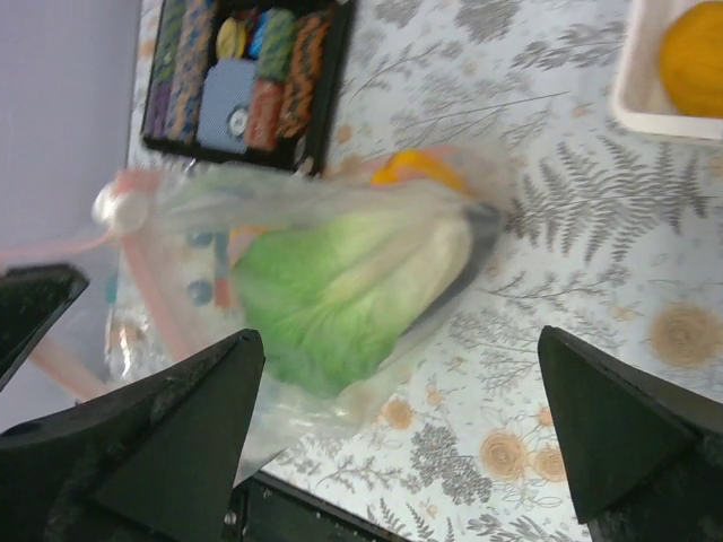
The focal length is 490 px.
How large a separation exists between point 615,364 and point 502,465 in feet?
1.116

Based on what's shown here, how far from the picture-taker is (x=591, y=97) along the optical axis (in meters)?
0.369

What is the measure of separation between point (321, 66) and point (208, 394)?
1.464 ft

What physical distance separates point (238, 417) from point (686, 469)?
0.101 metres

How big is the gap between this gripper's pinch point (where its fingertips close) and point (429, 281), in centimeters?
13.8

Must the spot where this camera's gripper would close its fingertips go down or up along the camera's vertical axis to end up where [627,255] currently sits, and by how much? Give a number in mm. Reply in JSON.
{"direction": "up", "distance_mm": 32}

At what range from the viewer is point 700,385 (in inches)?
12.65

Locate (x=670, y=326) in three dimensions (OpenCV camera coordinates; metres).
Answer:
(0.224, 0.040, 0.334)

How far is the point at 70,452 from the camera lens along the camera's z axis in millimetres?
67

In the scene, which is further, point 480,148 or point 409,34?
point 409,34

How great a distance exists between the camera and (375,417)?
0.481 metres

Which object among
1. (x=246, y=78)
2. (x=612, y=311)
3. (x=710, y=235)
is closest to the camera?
(x=710, y=235)

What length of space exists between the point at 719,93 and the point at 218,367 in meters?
0.319

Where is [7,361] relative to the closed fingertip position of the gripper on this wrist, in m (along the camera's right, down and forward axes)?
(-0.180, 0.023, 0.096)

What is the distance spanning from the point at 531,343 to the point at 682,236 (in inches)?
5.45

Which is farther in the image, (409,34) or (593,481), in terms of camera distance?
(409,34)

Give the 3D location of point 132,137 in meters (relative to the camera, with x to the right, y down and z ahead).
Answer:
(-0.333, -0.196, 0.744)

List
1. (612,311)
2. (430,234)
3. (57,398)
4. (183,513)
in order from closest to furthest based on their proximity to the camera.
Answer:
1. (183,513)
2. (430,234)
3. (612,311)
4. (57,398)

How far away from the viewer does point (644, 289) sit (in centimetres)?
34.4

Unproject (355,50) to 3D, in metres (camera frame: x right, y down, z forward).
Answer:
(-0.005, -0.228, 0.507)

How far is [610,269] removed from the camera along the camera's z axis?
358 mm

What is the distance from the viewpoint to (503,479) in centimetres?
40.3

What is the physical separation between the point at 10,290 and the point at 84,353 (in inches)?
25.54

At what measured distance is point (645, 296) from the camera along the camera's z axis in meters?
0.343

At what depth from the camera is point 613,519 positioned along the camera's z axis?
9.2 centimetres

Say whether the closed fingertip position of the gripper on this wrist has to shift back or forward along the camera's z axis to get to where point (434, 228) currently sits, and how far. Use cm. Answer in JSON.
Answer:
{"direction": "forward", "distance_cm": 13.7}
